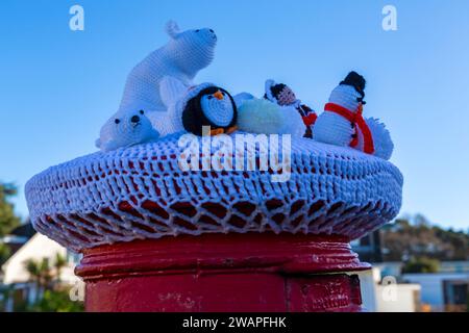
<question>Longest visible extent of the crocheted white lace topper, in m? Tell me briefly.</question>
<answer>0.50 metres, roughly.</answer>
<question>For the log: distance between the crocheted white lace topper at (211, 197) and the red pillar box at (217, 229), in m? Tell me briefly.</question>
<answer>It comes to 0.06 metres.</answer>
<question>Who's closer to the camera, the snowman red scarf at (358, 124) or the red pillar box? Tell me briefly.</question>
<answer>The red pillar box, by the look of it.</answer>
